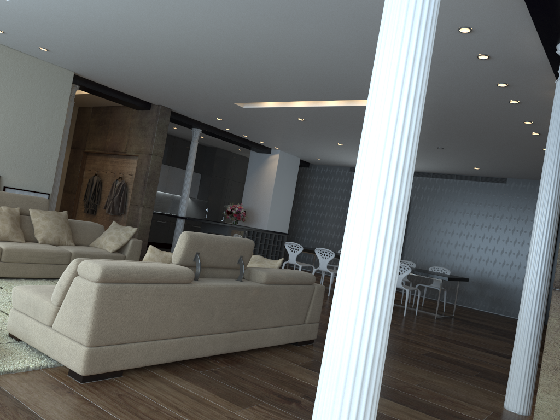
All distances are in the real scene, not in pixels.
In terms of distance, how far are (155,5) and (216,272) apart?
268 cm

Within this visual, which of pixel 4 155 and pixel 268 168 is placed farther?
pixel 268 168

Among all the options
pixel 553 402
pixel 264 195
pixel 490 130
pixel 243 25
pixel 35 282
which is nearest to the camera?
pixel 553 402

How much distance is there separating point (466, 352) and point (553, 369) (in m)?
2.96

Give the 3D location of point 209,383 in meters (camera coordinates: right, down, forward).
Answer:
(-0.46, 1.14, 3.20)

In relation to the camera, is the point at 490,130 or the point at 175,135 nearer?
the point at 490,130

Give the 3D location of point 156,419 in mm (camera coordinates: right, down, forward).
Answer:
(-642, 1087, 2515)

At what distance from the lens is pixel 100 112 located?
1048 cm

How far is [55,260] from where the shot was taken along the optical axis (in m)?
5.67

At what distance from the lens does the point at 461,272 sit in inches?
437

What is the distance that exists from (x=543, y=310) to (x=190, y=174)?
8.13 meters

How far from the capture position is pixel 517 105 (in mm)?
5798

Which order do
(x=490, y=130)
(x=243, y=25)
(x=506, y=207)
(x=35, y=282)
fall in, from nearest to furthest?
(x=243, y=25) < (x=35, y=282) < (x=490, y=130) < (x=506, y=207)

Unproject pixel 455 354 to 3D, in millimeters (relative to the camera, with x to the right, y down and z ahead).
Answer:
(1987, 1635, 5481)

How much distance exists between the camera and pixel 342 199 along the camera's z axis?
13.2 meters

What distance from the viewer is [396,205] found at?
1366 millimetres

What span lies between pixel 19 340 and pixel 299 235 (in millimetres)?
10818

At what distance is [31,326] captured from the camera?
126 inches

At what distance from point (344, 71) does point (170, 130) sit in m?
7.41

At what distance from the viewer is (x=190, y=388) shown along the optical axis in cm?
305

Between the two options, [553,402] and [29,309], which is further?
[29,309]

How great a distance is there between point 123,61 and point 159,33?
5.24 ft

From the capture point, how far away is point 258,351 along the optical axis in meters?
4.17
